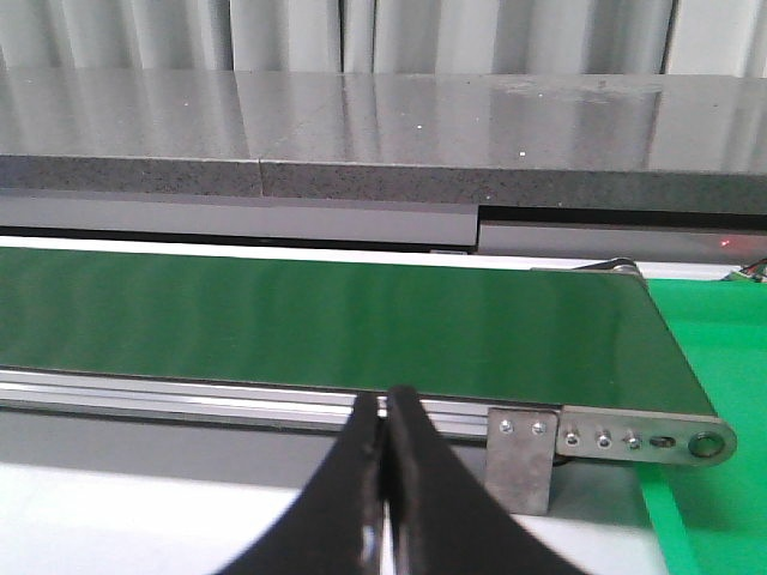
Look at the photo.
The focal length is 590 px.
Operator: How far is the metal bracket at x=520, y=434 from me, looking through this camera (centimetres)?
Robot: 29.9 cm
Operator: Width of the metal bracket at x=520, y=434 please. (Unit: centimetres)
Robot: 3.2 cm
